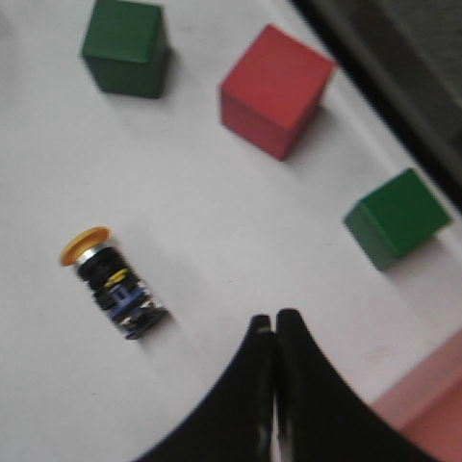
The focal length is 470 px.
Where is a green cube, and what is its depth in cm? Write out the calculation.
Position in the image: (401, 214)
Edges: (360, 244), (430, 193)
Apparent span = sqrt((430 - 360)^2 + (244 - 193)^2) = 87 px
Real span: about 6.2 cm
Distance = focal length * real span / apparent span = 470 * 6.2 / 87 = 33.5 cm
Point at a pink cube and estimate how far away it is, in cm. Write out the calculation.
Position in the image: (272, 90)
Edges: (244, 137), (301, 43)
Apparent span = sqrt((301 - 244)^2 + (137 - 43)^2) = 110 px
Real span: about 8.0 cm
Distance = focal length * real span / apparent span = 470 * 8.0 / 110 = 34.2 cm
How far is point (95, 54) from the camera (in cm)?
33.1
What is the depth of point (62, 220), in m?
0.354
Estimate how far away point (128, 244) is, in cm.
35.4
